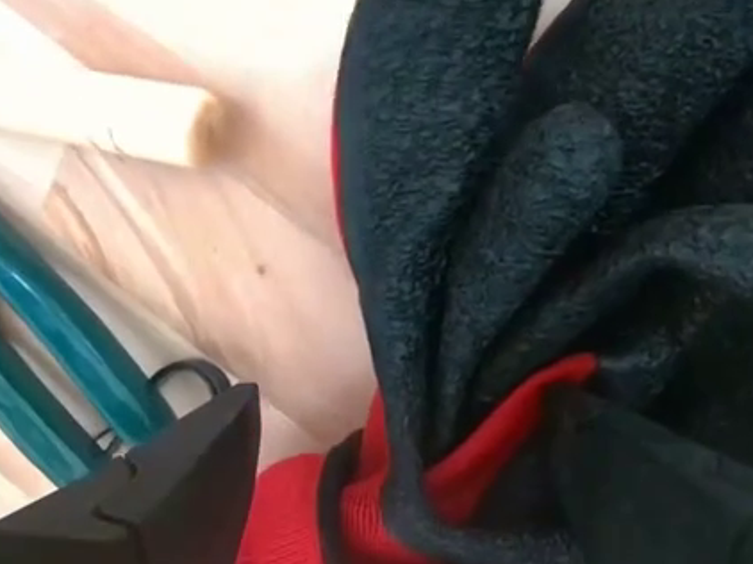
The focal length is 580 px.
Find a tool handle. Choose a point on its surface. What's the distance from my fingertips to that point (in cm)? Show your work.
Where the fingertips would meet: pixel (407, 404), depth ≈ 10.9 cm
Tool handle: pixel (124, 115), depth ≈ 12.4 cm
Ahead = object depth − fingertip depth = 12.4 − 10.9 = 1.5 cm
Right of the fingertips ≈ -5.9 cm
Down from the fingertips ≈ -6.0 cm
Distance = √(ahead² + right² + down²) = √(1.5² + (-5.9)² + (-6.0)²) = 8.5 cm
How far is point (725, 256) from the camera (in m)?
0.079
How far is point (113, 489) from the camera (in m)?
0.064
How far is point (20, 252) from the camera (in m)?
0.155
